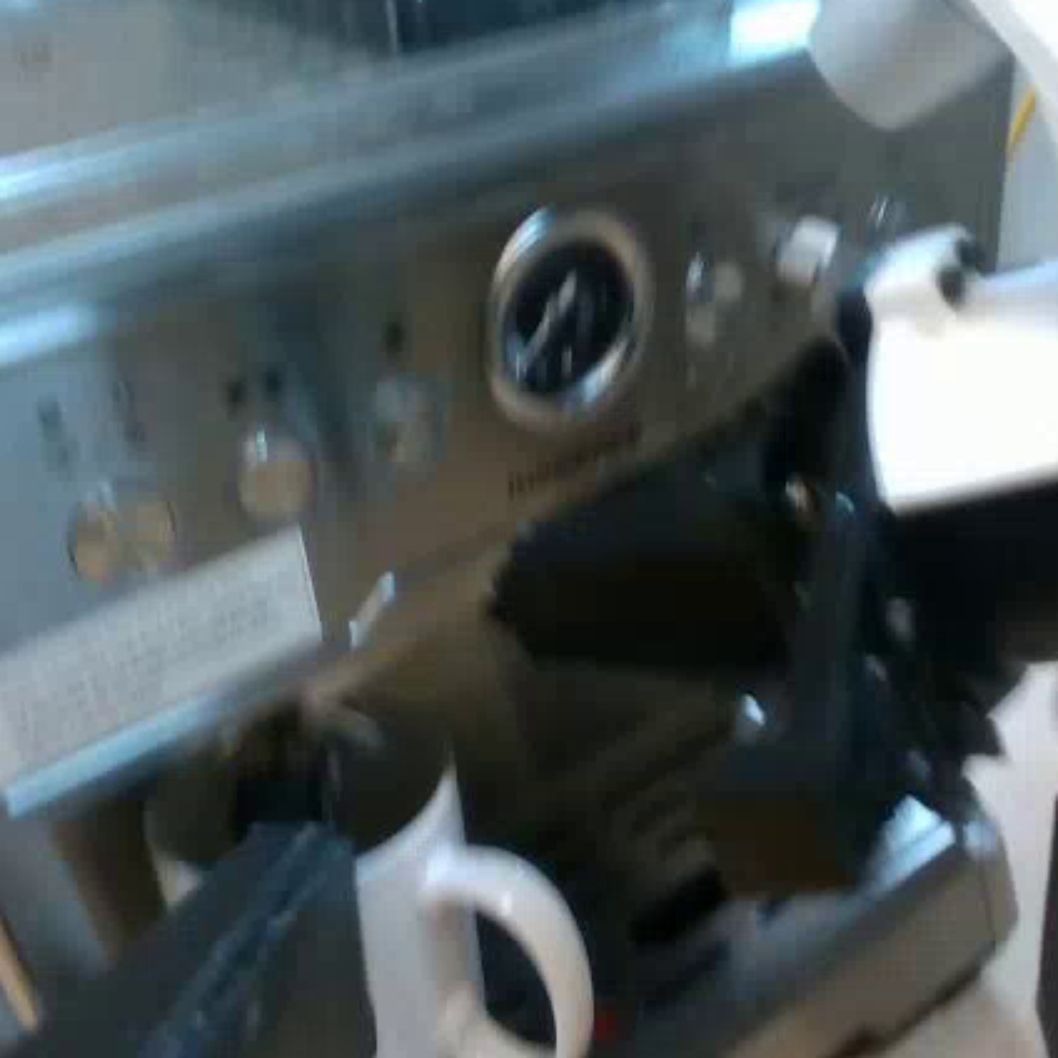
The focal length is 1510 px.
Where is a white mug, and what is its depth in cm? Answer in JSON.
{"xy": [422, 884], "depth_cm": 38.8}
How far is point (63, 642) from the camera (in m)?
0.27
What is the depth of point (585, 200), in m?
0.31
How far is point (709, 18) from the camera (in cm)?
34.5
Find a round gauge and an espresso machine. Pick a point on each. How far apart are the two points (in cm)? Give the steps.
Round gauge: pixel (572, 285), depth ≈ 32.0 cm
Espresso machine: pixel (400, 380), depth ≈ 29.8 cm
Gap in the image plane ≈ 4.0 cm
Depth gap = 32.0 − 29.8 = 2.2 cm
Total distance = √(gap in the image plane² + depth gap²) = √(4.0² + 2.2²) = 4.6 cm
